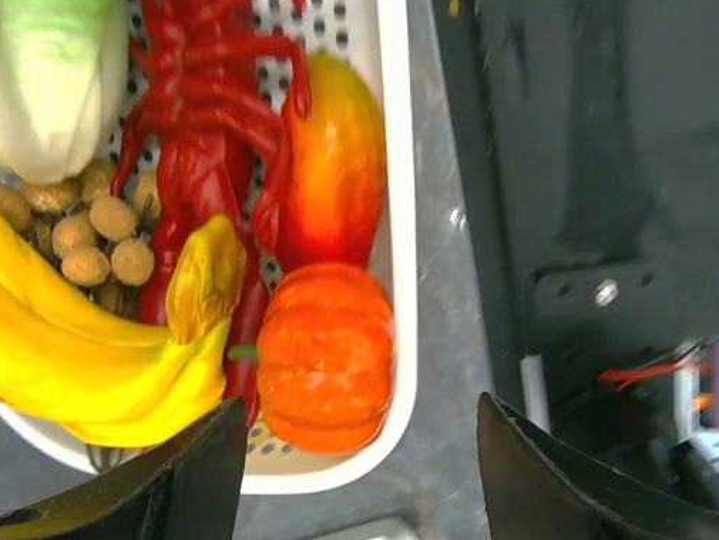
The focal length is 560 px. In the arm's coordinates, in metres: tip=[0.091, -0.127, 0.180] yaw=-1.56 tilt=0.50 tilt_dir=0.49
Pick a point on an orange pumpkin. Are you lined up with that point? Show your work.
Orange pumpkin: at (325, 341)
Spot straight below the gripper: (414, 293)
Offset right in the picture ~ -0.028 m
Offset up in the picture ~ -0.010 m
Picture right, in the arm's axes = (cos(yaw), sin(yaw)) = (cos(-1.56), sin(-1.56)) = (0.011, -1.000)
Picture up, in the arm's axes = (-sin(yaw), cos(yaw)) = (1.000, 0.011)
Move = offset right * picture right + offset up * picture up = -0.028 * (0.011, -1.000) + (-0.010) * (1.000, 0.011) = (-0.010, 0.028) m
Goal = tip + move = (0.091, -0.127) + (-0.010, 0.028) = (0.081, -0.099) m
Distance to move = sqrt((-0.010)**2 + 0.028**2) = 0.030 m
Lined up (within 0.02 m)? 0.030 >= 0.02, so no
